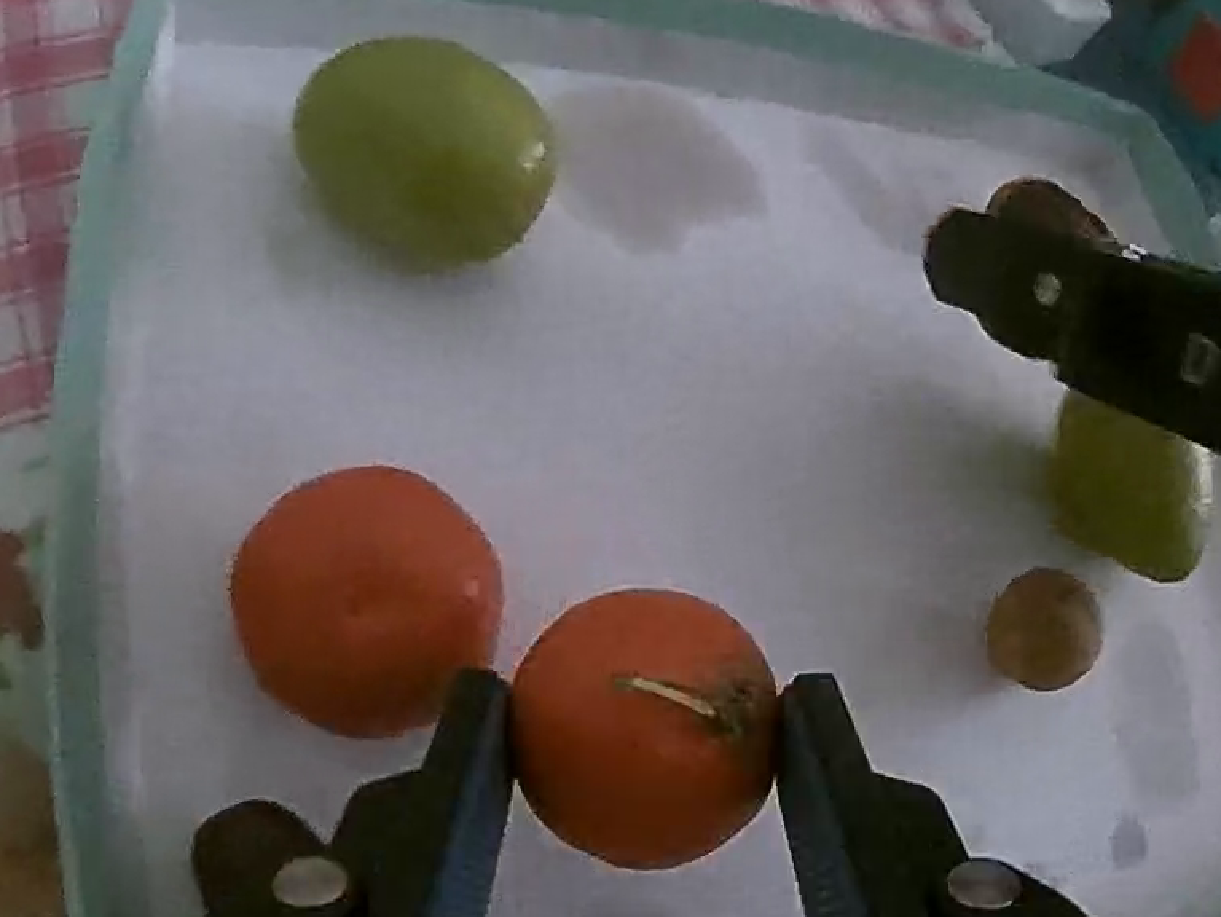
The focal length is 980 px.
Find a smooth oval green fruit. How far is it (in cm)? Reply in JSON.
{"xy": [424, 142], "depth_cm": 16.1}
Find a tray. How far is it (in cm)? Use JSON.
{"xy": [716, 388], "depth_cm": 20.0}
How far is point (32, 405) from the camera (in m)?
0.15
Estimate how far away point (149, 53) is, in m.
0.16
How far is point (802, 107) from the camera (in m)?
0.25
